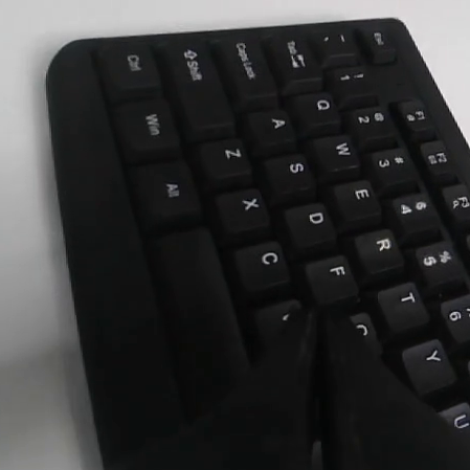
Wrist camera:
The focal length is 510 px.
Question: How do I reposition the tool tip sideways and up or down so it's aimed at the keyboard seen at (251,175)? Don't use digits.
Answer: Two centimetres to the left / three centimetres up.

Question: How far does the hand have to reach forward to get level with the keyboard? Don't use digits.
Answer: Six centimetres.

